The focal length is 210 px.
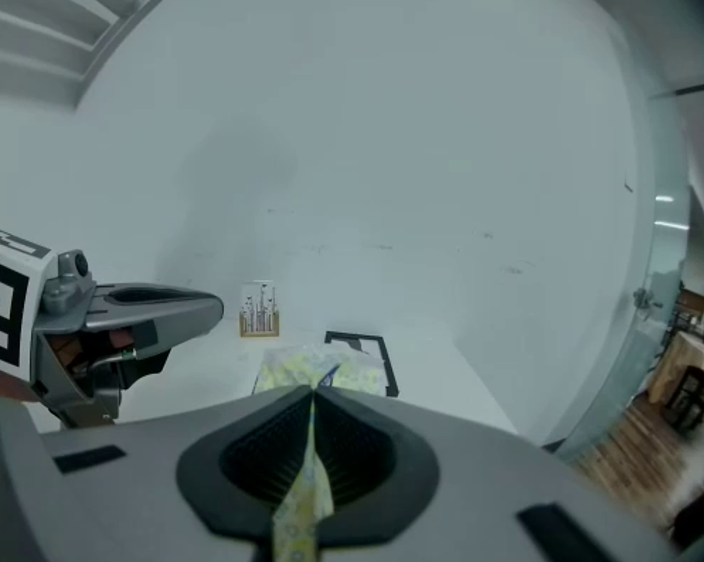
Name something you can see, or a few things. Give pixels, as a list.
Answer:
- tissue [299,524]

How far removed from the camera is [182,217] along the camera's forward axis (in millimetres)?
449

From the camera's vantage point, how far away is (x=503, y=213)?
1.612 feet

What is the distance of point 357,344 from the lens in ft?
1.678

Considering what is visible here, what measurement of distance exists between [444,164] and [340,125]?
253 millimetres

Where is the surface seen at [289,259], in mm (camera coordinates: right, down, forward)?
(-150, -52, 499)

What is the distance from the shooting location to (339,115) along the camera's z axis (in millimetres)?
416

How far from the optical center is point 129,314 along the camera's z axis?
0.090m

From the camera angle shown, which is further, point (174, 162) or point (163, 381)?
point (174, 162)

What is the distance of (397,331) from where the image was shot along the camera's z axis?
1.847 feet

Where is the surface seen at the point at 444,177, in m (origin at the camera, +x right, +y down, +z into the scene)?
(0.220, -0.238, 0.465)

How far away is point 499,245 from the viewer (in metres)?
0.513

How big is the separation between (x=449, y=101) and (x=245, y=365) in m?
0.768

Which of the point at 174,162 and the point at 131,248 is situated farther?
the point at 131,248

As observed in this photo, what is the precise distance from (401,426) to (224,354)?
0.471 metres

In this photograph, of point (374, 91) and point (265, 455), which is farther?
point (374, 91)

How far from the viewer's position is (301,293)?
0.523 m

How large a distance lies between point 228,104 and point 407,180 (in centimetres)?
47.9
